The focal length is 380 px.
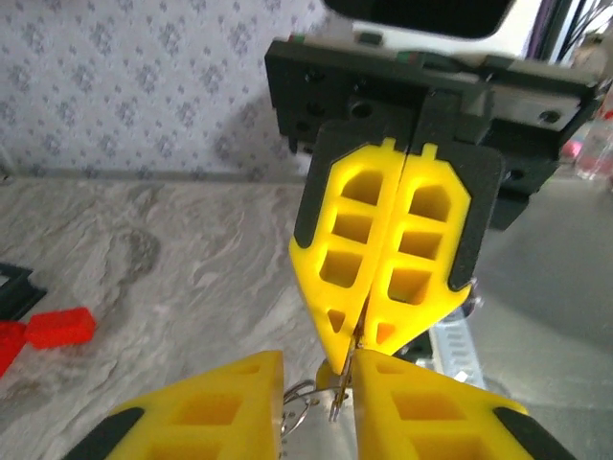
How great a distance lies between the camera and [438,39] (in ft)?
0.402

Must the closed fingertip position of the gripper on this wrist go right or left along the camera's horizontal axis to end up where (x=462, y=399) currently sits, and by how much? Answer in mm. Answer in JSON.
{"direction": "right", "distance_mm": 25}

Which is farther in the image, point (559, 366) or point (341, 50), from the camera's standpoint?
point (559, 366)

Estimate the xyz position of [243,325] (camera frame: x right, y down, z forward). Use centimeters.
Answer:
(-8.1, 11.3, 45.0)

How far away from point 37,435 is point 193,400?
40.6cm

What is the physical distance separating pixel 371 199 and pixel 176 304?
0.419 metres

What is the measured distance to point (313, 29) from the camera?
588 mm

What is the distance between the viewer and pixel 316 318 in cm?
10.4

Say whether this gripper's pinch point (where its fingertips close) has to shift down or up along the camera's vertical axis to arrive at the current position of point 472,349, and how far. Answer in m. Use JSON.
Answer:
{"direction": "down", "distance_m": 0.100}

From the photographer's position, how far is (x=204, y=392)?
0.071 m

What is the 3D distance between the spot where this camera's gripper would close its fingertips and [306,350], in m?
0.346

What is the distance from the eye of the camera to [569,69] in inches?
4.40

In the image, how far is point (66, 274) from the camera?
514 millimetres

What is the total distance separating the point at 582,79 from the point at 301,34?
1.839 ft

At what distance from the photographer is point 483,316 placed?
0.457 m

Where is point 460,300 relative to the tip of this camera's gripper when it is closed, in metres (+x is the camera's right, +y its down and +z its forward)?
(0.038, -0.017, 0.006)

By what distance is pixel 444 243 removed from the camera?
0.101 metres

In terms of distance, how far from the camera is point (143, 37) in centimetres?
61.0

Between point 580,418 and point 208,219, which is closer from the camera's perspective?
point 580,418

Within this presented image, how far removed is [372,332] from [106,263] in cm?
52.8

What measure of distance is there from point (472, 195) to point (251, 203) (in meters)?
0.557

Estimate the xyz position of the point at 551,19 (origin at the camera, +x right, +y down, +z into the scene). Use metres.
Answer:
(0.351, -0.308, 0.543)

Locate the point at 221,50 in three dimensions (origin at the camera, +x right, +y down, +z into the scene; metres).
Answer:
(-0.148, -0.297, 0.616)

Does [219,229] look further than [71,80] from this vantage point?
No

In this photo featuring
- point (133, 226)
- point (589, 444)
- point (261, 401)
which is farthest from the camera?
point (133, 226)

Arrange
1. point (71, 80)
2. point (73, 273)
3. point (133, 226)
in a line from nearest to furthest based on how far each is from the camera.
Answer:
1. point (73, 273)
2. point (133, 226)
3. point (71, 80)

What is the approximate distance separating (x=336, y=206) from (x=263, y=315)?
0.378m
